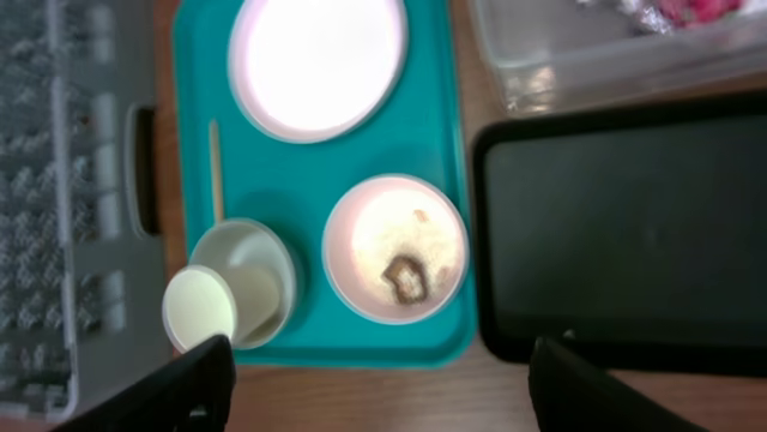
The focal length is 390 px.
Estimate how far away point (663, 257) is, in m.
0.296
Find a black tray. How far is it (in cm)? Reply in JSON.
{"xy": [621, 191], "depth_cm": 30.6}
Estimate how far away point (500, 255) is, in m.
0.335
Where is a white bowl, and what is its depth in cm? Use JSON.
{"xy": [390, 197], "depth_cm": 34.0}
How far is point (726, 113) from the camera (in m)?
0.283
